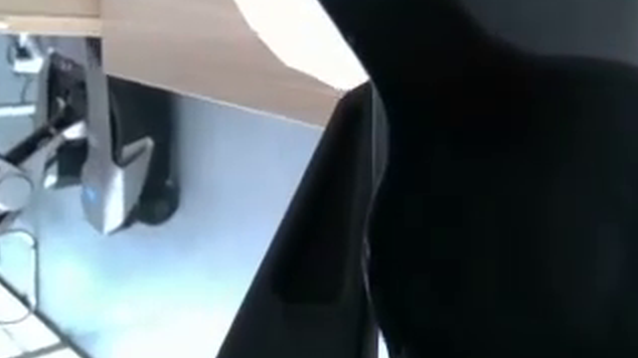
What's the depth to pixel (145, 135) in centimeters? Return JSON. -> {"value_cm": 196}
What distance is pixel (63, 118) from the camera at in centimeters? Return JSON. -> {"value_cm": 206}
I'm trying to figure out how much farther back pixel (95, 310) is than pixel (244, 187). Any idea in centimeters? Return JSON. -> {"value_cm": 79}
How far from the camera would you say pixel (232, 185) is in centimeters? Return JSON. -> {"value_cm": 192}
